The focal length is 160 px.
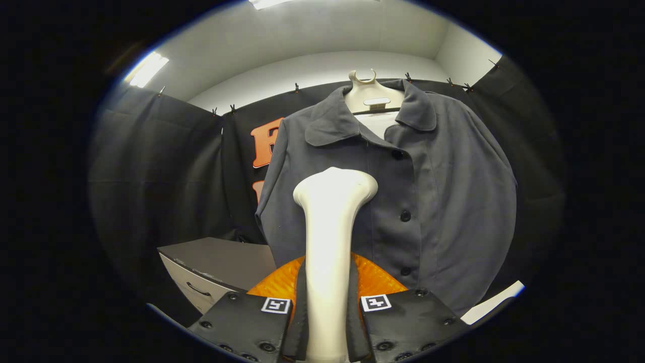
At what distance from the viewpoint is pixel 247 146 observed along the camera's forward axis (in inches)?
38.18

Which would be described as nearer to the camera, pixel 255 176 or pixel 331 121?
pixel 331 121

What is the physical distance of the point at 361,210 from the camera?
0.708 ft

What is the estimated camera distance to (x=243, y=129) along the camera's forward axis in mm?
992

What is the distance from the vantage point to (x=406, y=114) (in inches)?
8.26

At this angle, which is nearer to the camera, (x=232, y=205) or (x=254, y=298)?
(x=254, y=298)

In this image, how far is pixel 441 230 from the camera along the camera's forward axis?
0.587 feet

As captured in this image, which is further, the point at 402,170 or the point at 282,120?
the point at 282,120

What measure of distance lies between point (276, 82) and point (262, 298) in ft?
6.89

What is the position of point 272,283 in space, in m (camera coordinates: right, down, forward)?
(-0.034, 0.070, 0.085)

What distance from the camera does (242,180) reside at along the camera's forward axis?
996 mm

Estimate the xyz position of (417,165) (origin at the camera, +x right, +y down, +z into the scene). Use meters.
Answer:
(0.126, -0.036, 0.201)

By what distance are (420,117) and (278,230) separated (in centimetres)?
28.8

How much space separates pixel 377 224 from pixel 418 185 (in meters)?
0.08

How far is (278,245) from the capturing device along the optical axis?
0.21 m

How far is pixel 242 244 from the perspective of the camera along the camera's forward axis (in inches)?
20.88

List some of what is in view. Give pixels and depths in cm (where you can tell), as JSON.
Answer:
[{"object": "grey cabinet", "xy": [216, 267], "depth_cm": 31.1}, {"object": "white hanger", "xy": [370, 96]}, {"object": "dark grey buttoned jacket", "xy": [433, 201], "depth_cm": 18.8}, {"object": "white garment steamer", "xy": [332, 227], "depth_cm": 12.2}]

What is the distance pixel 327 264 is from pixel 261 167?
0.94m
